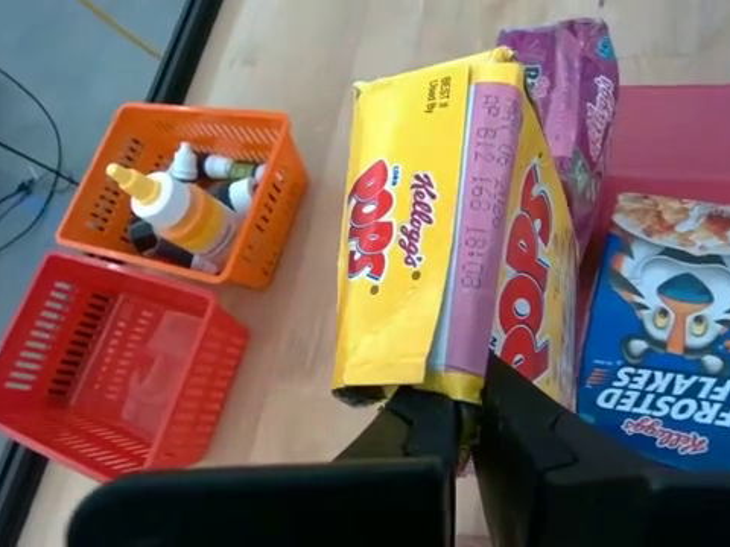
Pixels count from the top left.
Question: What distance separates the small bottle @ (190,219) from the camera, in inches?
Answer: 10.4 inches

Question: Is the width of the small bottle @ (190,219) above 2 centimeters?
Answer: yes

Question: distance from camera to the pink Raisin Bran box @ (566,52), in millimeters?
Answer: 182 millimeters

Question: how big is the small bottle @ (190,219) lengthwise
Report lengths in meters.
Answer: 0.071 meters

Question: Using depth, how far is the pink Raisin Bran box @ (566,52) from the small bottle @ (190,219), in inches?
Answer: 8.0 inches

